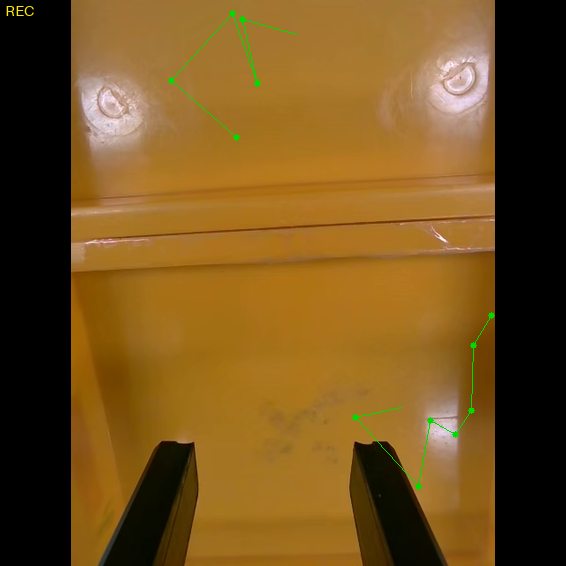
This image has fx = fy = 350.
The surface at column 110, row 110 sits 21.1 cm from the camera.
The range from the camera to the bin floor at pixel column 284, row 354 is 24.9 cm.
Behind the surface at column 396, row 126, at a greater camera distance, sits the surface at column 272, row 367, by 4.2 cm.
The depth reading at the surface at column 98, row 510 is 25.4 cm.
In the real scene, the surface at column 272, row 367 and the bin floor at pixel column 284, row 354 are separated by 1.3 cm, point to point.
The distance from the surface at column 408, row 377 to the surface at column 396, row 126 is 17.0 cm.
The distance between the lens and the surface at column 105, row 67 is 20.4 cm.
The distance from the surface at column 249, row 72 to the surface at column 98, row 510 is 31.8 cm.
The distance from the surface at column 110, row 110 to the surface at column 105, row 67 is 2.4 cm.
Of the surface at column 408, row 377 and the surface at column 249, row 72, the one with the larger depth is the surface at column 408, row 377.
